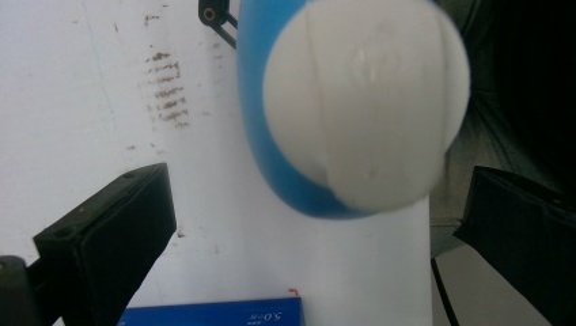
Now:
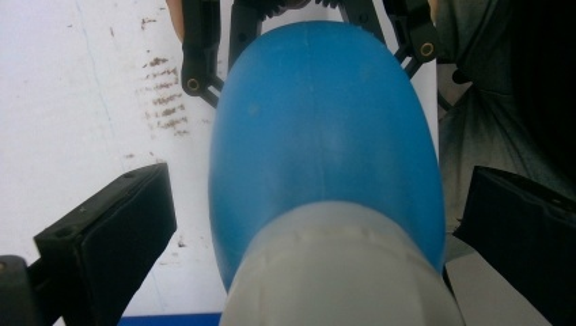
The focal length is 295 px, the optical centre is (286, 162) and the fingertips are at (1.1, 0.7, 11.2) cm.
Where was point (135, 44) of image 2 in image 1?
[138, 39]
